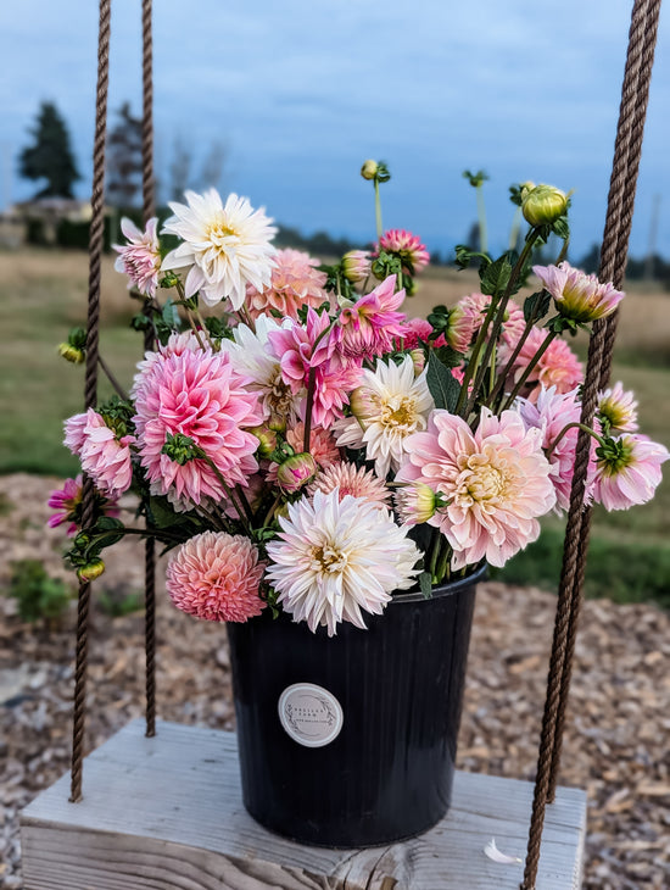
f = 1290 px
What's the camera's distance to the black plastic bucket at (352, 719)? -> 117.9 cm.
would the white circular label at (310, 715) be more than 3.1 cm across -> Yes.
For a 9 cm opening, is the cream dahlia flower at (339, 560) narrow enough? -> No.
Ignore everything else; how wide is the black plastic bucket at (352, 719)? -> 26.2 cm.
